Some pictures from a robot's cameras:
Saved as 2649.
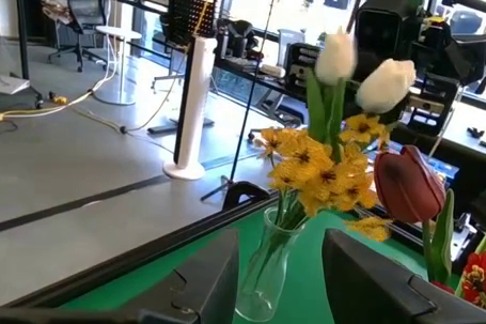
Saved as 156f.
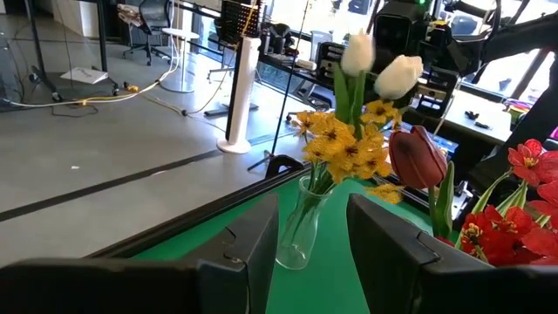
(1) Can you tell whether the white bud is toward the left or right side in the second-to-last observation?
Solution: Right.
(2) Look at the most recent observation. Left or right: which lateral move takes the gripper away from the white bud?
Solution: Left.
